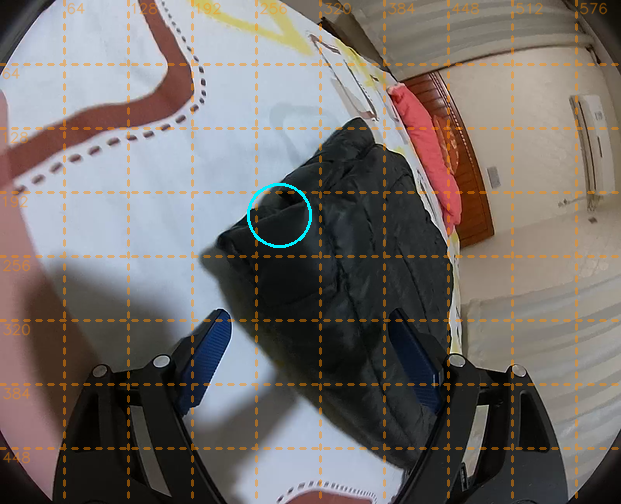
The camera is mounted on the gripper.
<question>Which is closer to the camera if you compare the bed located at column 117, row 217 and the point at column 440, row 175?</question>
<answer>The bed located at column 117, row 217.</answer>
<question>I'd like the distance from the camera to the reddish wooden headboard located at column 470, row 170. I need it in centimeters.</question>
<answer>Approximately 140 centimetres.</answer>
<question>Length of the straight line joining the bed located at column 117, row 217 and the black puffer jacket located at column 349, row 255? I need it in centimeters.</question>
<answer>Approximately 12 centimetres.</answer>
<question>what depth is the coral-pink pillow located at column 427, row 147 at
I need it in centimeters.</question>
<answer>Approximately 108 centimetres.</answer>
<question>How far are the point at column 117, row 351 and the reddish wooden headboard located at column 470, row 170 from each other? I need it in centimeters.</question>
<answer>Approximately 193 centimetres.</answer>
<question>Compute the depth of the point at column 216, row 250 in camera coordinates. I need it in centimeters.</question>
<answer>Approximately 12 centimetres.</answer>
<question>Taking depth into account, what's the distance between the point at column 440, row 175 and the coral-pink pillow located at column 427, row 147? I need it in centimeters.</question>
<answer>Approximately 17 centimetres.</answer>
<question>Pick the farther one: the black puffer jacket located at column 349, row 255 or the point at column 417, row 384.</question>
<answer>The black puffer jacket located at column 349, row 255.</answer>
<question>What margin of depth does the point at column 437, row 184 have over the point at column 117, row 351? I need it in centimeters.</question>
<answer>Approximately 105 centimetres.</answer>
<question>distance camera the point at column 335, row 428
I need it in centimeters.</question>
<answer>Approximately 16 centimetres.</answer>
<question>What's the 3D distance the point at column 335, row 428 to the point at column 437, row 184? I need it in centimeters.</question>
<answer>Approximately 126 centimetres.</answer>
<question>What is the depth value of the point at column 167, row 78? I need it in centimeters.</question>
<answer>Approximately 11 centimetres.</answer>
